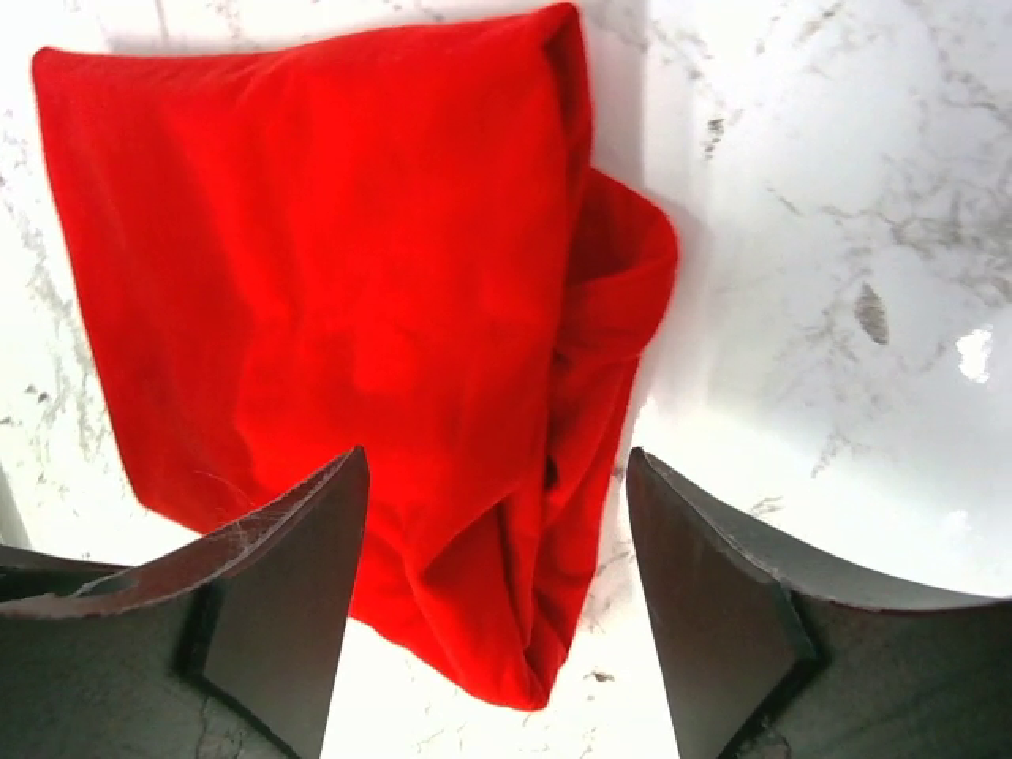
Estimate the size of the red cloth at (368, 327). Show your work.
Actual span ~ 18.8 cm
Edges: (343, 36), (396, 641)
Span in pixels = sqrt((396 - 343)**2 + (641 - 36)**2) = 607 px
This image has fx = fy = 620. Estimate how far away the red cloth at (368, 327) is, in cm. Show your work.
Distance from the camera = focal length * actual span / span in pixels = 620 * 18.8 / 607 = 19.2 cm
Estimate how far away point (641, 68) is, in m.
0.150
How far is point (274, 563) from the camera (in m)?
0.089
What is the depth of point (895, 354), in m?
0.140
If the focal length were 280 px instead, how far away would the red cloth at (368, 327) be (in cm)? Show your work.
Distance from the camera = focal length * actual span / span in pixels = 280 * 18.8 / 607 = 8.7 cm
